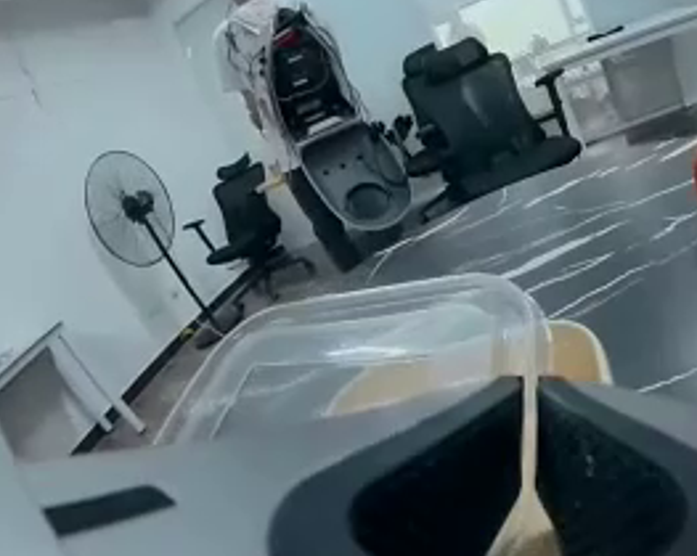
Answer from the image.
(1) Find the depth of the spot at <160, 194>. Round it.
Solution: Depth: 3.2 m.
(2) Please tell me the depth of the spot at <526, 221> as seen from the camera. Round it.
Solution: Its depth is about 0.4 m.
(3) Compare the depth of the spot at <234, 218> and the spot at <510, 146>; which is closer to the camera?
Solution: The spot at <510, 146>, I think.
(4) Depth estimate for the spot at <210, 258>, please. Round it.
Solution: Roughly 3.2 m from the viewpoint.
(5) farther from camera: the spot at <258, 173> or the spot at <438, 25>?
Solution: Farther: the spot at <258, 173>
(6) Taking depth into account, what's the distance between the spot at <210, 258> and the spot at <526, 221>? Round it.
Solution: About 3.0 m.
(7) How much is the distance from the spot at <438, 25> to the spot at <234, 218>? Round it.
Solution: I get 2.3 m.
